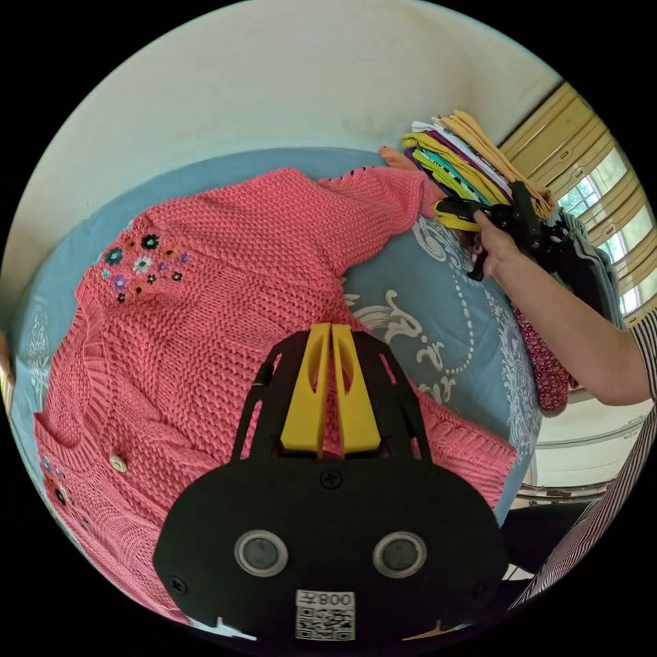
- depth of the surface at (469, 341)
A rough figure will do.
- about 321mm
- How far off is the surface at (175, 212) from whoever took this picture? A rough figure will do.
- about 177mm
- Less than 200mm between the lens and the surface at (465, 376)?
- no
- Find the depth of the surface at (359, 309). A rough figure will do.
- about 260mm
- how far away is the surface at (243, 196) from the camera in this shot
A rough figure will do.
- about 218mm
